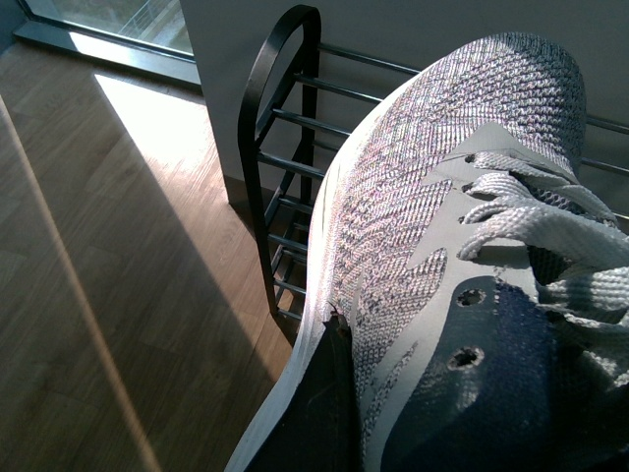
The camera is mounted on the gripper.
So how far away from us is the spot at pixel (438, 224) in this picture in m? -> I'd estimate 0.09m.
Is the sneaker at (442, 197) further away from the camera than the spot at pixel (48, 174)? Yes or no? -> no
Please report the distance between the lens and the spot at pixel (197, 365). [m] -> Depth: 0.71m.
